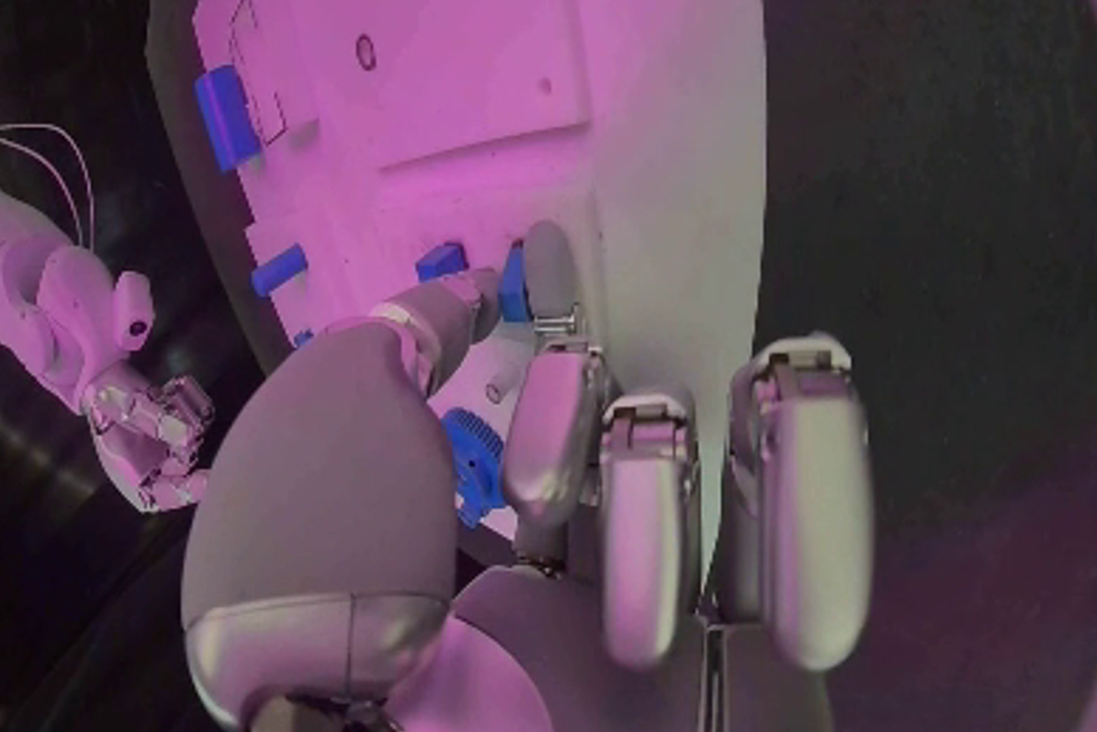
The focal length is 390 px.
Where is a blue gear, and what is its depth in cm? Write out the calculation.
Location: (476, 447)
Edges: (468, 412), (487, 512)
Apparent size = sqrt((487 - 468)**2 + (512 - 412)**2) = 102 px
Real size ~ 5.5 cm
Depth = focal length * real size / apparent size = 390 * 5.5 / 102 = 21.0 cm
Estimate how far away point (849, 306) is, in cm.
9.0
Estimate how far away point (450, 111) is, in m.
0.127
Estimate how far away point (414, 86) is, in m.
0.130
